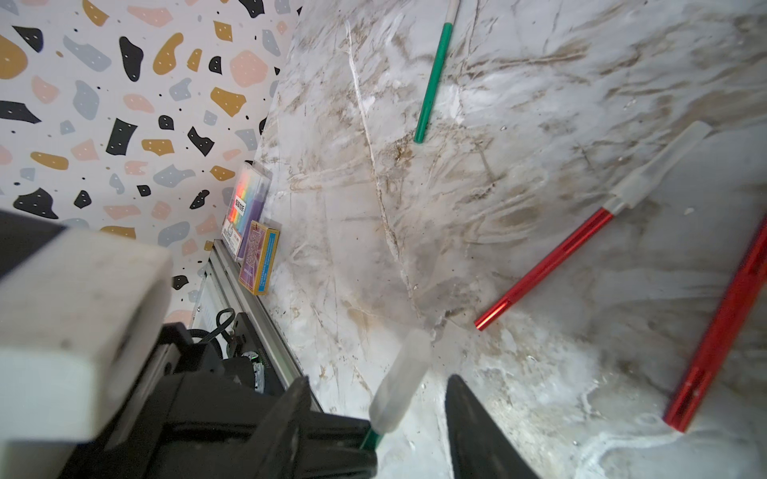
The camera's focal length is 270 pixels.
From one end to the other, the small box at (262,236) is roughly 9 centimeters.
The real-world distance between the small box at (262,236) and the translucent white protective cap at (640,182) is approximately 38 centimeters.
